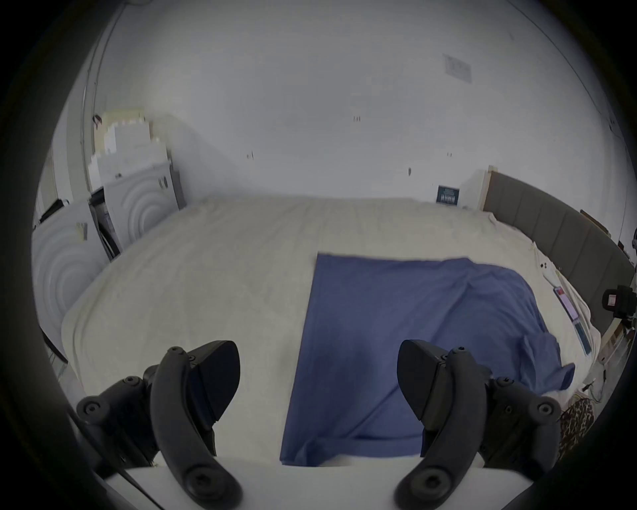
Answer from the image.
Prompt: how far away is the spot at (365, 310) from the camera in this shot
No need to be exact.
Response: 356 millimetres

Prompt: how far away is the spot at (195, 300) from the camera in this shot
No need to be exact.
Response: 368 millimetres

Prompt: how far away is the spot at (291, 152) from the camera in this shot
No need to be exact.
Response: 997 millimetres

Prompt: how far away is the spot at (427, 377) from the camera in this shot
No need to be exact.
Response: 65 millimetres

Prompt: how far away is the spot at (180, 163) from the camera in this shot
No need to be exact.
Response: 1037 millimetres

